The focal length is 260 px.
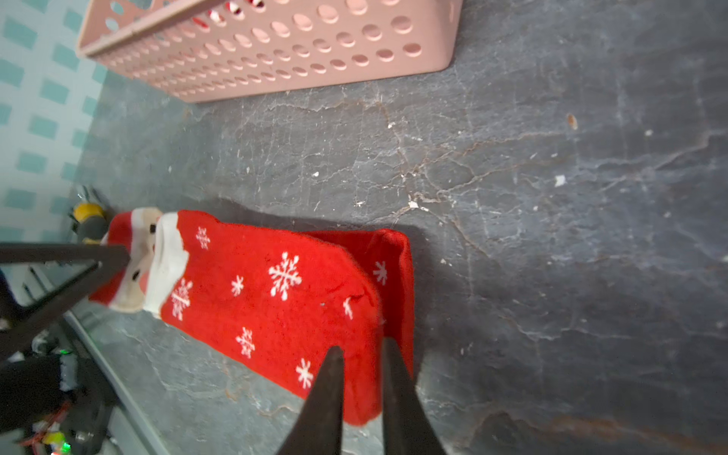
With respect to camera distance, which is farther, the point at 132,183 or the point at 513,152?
the point at 132,183

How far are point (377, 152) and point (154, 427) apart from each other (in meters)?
0.282

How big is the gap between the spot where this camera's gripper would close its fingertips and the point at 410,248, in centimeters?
6.2

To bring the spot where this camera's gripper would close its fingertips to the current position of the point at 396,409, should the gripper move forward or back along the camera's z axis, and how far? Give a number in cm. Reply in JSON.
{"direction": "back", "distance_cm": 2.9}

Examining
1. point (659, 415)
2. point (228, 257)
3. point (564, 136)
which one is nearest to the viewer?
point (659, 415)

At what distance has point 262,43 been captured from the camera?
0.471ft

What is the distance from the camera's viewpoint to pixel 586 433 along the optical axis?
95 mm

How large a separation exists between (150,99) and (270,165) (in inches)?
10.20

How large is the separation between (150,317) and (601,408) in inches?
12.98

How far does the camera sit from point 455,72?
141mm

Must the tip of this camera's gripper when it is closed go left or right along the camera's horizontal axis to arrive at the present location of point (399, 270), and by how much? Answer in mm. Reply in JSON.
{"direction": "right", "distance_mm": 20}

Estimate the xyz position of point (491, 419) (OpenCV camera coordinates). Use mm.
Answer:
(57, 79, 109)

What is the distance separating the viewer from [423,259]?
0.436ft

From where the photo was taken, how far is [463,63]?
14.0cm

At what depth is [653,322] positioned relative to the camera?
0.300 ft

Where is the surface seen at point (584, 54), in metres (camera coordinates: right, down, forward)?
(0.102, -0.070, 0.114)

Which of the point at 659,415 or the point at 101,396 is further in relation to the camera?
the point at 101,396

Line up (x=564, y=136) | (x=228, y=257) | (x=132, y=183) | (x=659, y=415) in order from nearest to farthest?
(x=659, y=415)
(x=564, y=136)
(x=228, y=257)
(x=132, y=183)

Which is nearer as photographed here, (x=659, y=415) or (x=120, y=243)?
(x=659, y=415)

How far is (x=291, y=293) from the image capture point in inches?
5.77

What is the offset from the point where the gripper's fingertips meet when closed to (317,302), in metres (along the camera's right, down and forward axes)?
(-0.022, -0.010, 0.042)

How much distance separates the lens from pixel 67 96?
17.94 inches

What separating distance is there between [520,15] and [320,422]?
184 mm

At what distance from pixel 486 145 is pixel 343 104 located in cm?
9.7

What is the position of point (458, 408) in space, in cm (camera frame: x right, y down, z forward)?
(4.5, 7.9, 11.5)

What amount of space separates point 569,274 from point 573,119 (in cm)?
6.3

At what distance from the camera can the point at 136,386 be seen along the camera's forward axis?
238 mm
